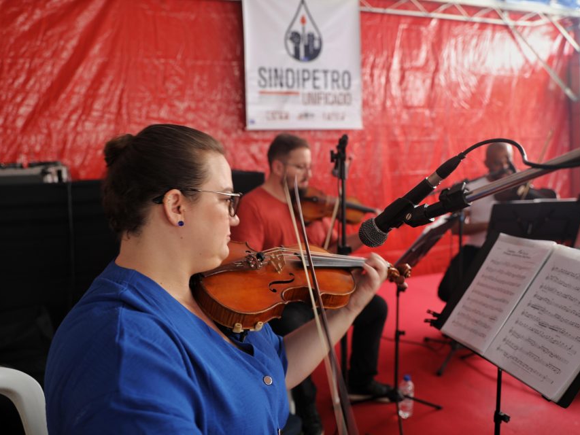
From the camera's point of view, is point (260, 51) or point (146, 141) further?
point (260, 51)

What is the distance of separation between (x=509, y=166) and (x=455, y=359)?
145cm

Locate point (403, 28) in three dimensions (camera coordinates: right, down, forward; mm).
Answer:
(1216, -2028, 4759)

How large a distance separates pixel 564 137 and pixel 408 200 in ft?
18.6

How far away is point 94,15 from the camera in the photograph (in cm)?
374

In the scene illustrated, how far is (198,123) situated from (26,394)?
3.32 metres

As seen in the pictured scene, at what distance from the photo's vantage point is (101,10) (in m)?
3.77

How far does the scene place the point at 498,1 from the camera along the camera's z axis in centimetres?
497

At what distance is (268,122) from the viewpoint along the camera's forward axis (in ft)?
13.9

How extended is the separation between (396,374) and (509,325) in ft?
3.62

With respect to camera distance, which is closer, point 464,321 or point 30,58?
point 464,321

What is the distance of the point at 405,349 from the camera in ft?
10.1

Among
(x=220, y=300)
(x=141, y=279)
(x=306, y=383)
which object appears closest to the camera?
(x=141, y=279)

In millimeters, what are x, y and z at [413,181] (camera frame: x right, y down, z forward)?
(1380, -400, 4978)

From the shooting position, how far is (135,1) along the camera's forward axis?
384 centimetres

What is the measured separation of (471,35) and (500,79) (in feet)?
2.09

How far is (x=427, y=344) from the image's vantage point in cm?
315

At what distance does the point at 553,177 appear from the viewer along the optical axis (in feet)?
18.1

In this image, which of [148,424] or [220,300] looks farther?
[220,300]

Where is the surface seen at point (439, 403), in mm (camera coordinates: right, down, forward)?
(806, 1003, 2391)

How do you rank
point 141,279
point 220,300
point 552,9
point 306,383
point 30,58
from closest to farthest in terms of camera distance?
point 141,279, point 220,300, point 306,383, point 30,58, point 552,9

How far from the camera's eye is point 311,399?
85.7 inches

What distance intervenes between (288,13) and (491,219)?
276 centimetres
